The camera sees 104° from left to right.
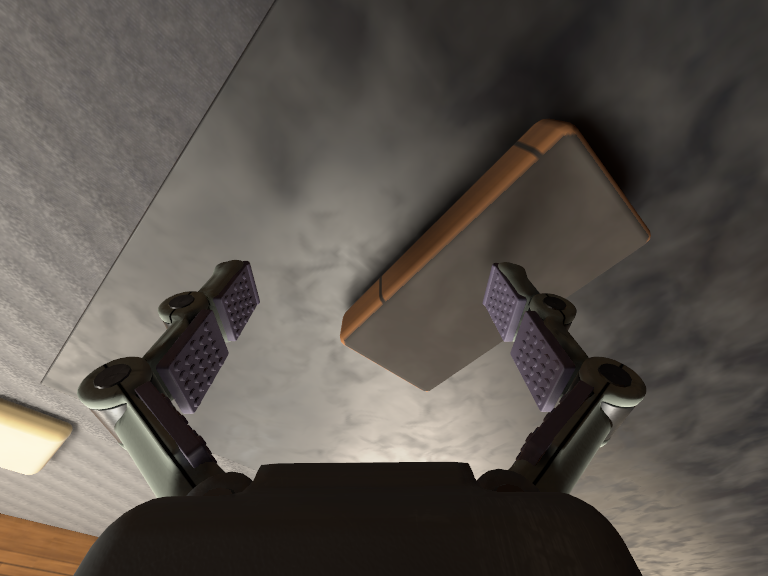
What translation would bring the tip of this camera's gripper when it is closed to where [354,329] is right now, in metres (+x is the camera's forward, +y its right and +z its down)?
(0.039, -0.012, 0.028)

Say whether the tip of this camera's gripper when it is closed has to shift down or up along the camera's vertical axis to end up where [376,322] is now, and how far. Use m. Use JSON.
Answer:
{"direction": "down", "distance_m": 0.023}

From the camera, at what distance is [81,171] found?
104.9 centimetres

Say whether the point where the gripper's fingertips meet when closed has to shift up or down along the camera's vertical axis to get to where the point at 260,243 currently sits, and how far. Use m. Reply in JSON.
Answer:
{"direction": "up", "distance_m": 0.023}

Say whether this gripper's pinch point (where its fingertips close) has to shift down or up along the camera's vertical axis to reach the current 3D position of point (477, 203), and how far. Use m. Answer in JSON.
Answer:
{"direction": "up", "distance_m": 0.037}

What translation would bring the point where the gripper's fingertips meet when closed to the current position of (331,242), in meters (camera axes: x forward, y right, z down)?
(0.039, -0.026, -0.024)

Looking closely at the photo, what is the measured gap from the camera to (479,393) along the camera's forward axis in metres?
0.26

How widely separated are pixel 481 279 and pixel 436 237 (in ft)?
0.11

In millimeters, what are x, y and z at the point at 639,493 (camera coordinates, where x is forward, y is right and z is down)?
(369, 312, 251)

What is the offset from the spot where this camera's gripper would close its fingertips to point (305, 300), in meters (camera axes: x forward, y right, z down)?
(0.063, -0.047, 0.011)

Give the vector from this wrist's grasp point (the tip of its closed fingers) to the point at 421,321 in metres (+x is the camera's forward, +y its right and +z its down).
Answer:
(0.035, 0.027, 0.022)

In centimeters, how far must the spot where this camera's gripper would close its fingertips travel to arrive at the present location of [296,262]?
6.8

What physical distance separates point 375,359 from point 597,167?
0.493 ft

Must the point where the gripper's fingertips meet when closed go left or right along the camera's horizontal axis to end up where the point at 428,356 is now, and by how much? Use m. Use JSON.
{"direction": "right", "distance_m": 0.033}

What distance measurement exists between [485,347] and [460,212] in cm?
8.6

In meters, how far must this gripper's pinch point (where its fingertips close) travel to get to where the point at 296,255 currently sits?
0.07

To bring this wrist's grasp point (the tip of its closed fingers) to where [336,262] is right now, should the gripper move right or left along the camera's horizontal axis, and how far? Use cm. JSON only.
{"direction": "left", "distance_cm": 2.4}

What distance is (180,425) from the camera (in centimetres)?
6.9

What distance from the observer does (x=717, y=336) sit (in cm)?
22.4

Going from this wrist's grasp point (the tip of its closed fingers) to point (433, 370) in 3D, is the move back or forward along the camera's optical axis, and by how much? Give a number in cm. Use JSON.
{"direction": "forward", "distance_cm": 5.8}
